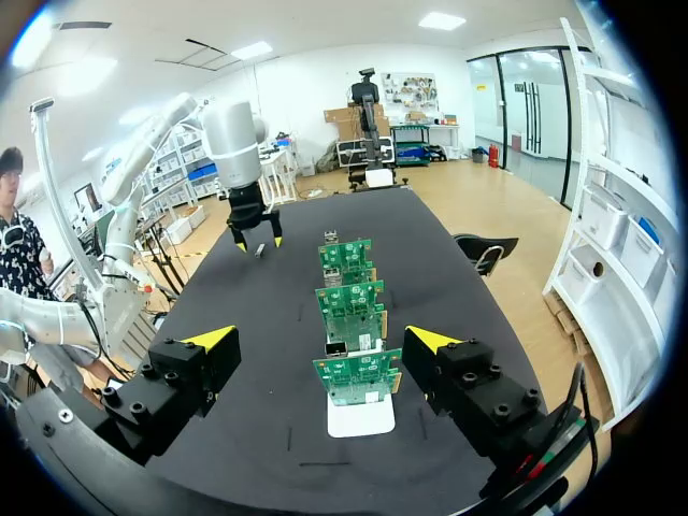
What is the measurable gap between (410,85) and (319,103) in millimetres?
1555

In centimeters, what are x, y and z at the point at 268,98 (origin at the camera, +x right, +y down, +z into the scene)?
(-97.8, -243.7, 292.8)

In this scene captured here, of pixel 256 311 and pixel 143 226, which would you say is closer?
pixel 256 311

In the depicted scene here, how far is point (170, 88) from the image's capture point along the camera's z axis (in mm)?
2593

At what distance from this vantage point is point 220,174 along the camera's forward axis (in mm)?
414

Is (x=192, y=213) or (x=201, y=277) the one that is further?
(x=192, y=213)

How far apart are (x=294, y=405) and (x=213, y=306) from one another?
0.934 feet

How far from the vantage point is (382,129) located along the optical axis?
2.827 m

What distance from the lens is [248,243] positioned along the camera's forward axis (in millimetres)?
633

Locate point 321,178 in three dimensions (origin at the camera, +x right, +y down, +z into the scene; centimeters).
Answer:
(-11.6, -108.9, 331.4)

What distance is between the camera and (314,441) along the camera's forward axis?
0.198 m

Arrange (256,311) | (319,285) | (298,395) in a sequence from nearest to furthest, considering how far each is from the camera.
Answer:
(298,395)
(256,311)
(319,285)

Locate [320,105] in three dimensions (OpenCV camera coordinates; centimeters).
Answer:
(-13.7, -228.6, 304.7)

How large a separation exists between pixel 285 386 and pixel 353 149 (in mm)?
3048

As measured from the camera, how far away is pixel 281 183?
289.3cm

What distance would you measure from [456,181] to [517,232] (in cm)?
136.5

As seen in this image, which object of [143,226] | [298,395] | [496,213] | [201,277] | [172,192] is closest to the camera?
[298,395]

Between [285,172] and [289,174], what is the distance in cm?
15.3

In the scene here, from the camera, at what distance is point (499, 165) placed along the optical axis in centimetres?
308.4

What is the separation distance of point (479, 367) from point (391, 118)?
3961 mm

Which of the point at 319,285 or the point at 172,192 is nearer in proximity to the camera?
the point at 319,285

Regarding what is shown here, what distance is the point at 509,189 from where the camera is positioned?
226.7cm

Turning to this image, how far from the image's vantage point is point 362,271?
29.5 cm
